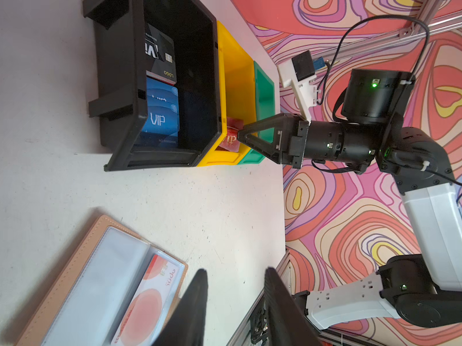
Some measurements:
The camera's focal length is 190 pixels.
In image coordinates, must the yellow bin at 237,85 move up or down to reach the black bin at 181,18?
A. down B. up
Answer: B.
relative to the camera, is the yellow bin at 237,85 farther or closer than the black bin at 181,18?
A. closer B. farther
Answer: B.
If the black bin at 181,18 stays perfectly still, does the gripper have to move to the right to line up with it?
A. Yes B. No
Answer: B.
